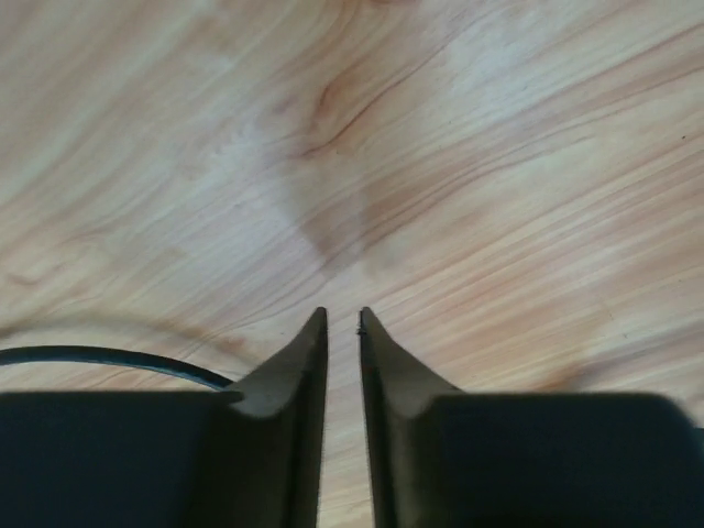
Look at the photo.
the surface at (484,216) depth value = 0.14 meters
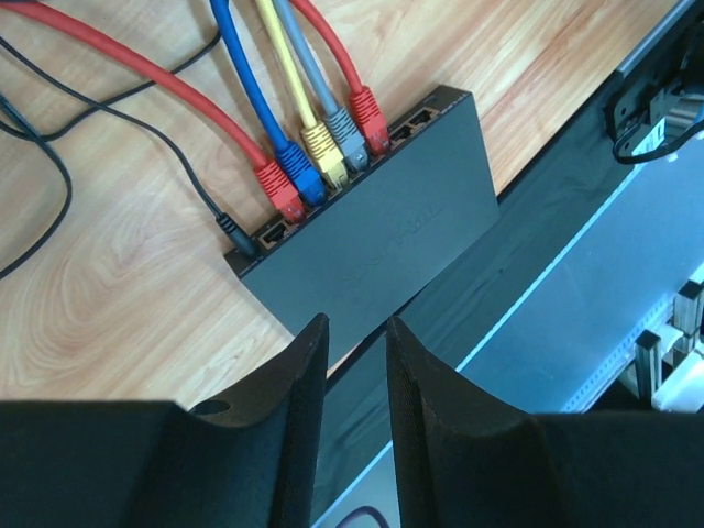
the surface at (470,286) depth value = 0.36 meters
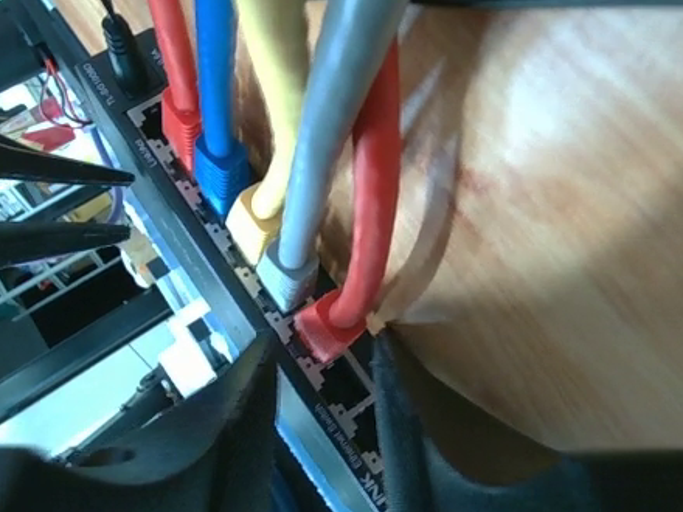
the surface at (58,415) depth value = 3.95 meters
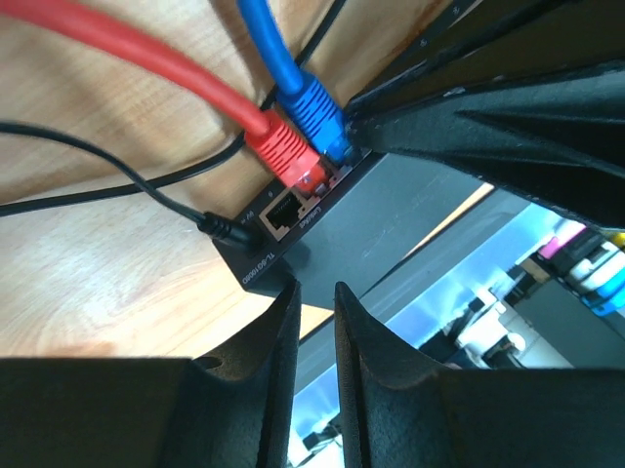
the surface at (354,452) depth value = 0.07 meters
